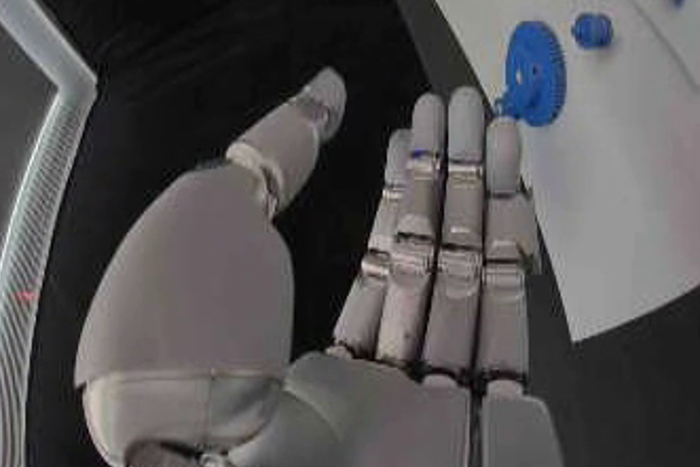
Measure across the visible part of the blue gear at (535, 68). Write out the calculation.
True size ~ 5.9 cm
Opposite edges: (531, 125), (540, 22)
Apparent size = sqrt((540 - 531)**2 + (125 - 22)**2) = 103 px
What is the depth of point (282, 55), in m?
0.992
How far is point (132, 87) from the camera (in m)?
1.270
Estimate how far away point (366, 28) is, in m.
0.926
